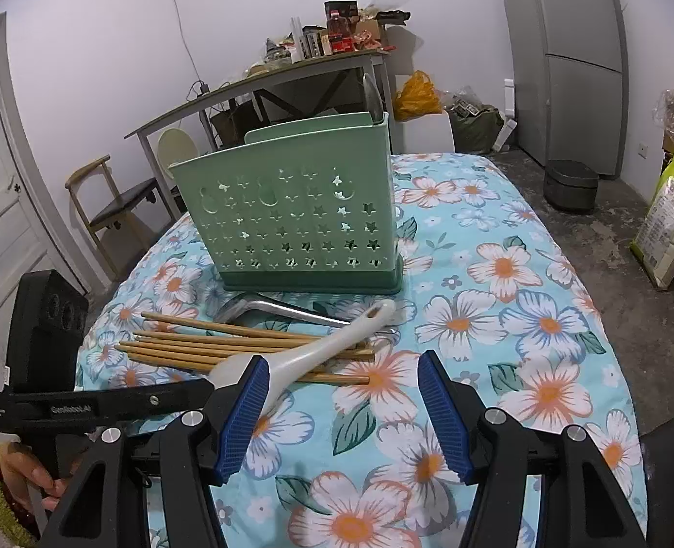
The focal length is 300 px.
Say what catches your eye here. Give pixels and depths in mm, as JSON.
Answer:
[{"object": "floral table", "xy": [515, 276], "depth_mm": 219}, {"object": "green holder", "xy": [291, 218], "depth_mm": 228}]

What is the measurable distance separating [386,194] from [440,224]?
11.6cm

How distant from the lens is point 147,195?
4.660 ft

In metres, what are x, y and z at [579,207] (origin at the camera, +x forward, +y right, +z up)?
(1.035, 1.136, 0.325)

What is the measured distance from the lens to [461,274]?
0.782ft

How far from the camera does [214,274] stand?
310mm

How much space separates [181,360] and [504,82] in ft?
7.619

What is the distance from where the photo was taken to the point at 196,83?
1.422 meters

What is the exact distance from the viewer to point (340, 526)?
11.6 cm

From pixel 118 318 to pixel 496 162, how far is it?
197.9 cm

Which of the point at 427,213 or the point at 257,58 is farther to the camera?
the point at 257,58

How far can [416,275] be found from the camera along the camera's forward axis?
0.255 metres

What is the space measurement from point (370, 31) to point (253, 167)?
5.908 ft

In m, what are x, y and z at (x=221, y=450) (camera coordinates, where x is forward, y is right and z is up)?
(0.064, -0.031, -0.046)

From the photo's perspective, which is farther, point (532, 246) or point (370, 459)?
point (532, 246)

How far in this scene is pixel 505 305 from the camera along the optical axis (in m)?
0.201

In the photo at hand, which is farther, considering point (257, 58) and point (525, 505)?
point (257, 58)

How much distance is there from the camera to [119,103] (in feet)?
4.404
